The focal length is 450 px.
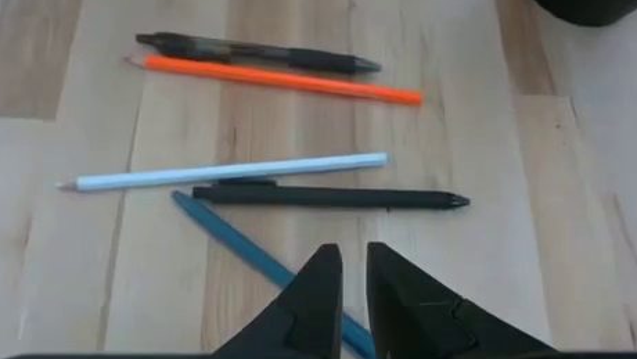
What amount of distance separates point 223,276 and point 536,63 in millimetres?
234

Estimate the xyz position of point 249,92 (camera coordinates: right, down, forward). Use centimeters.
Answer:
(-4.0, -5.0, 26.0)

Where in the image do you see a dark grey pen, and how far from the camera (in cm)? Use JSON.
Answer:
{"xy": [254, 54], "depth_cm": 26.5}

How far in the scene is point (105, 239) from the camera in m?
0.222

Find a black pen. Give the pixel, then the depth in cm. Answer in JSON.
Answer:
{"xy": [330, 196], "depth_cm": 23.7}

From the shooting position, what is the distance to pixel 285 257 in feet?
0.751

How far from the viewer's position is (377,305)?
0.093 metres

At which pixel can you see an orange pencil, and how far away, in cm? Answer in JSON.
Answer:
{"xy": [281, 78], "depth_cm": 26.0}

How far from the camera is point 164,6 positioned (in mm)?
274

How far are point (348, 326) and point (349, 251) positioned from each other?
3.8cm

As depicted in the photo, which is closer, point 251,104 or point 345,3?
point 251,104

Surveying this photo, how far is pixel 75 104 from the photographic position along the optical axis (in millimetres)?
245

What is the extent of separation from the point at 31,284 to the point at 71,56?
130mm

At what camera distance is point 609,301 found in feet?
0.786

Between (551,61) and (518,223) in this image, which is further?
(551,61)

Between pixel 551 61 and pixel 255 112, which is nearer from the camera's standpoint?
pixel 255 112

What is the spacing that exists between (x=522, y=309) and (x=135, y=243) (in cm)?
20.1

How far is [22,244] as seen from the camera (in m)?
0.217

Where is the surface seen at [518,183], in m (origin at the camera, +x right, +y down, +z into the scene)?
(0.114, 0.002, 0.258)

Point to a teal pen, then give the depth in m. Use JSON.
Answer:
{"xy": [267, 269], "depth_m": 0.221}

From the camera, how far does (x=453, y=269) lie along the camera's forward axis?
0.775 feet
